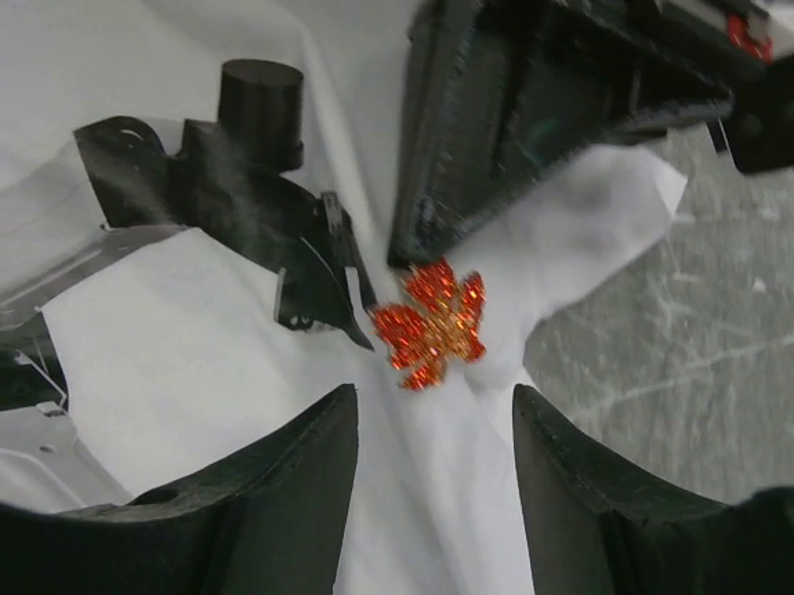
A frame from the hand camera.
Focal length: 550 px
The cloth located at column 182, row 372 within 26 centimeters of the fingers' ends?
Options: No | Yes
Yes

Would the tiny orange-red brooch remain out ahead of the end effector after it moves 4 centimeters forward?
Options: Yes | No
No

